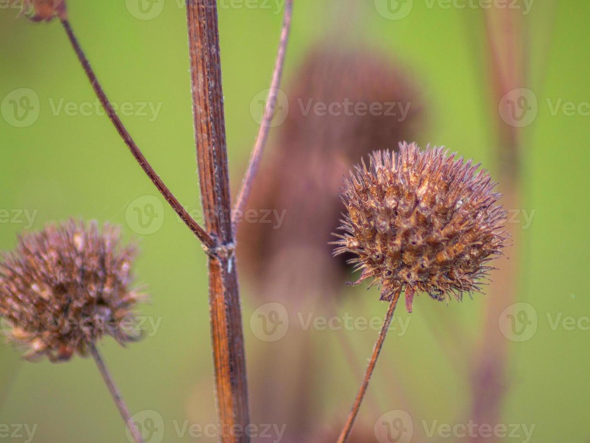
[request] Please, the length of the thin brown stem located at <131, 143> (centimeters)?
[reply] 2.5 centimetres
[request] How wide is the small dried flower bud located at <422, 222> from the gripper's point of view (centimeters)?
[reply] 1.5 centimetres
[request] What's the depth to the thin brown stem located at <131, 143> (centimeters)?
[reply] 7.7 centimetres
